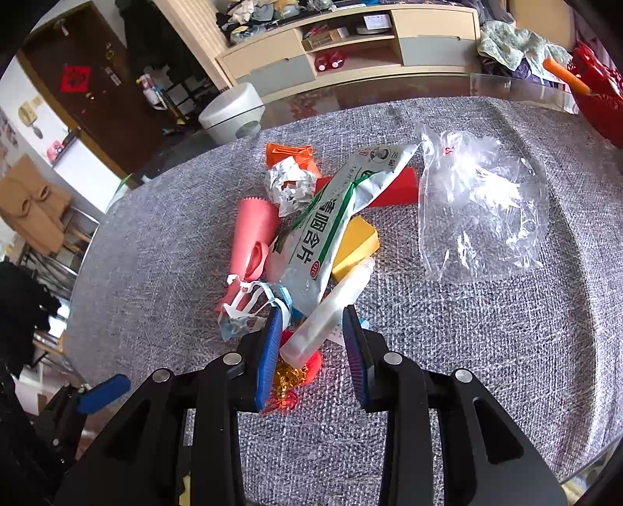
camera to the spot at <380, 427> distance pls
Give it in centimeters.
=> 10.7
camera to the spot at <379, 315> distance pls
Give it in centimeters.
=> 14.1
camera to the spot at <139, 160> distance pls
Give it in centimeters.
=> 165.0
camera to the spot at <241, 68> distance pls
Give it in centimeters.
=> 103.9
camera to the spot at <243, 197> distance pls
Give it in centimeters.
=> 23.6
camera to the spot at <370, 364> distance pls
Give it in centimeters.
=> 7.5
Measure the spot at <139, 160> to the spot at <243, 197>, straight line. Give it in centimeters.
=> 220.6
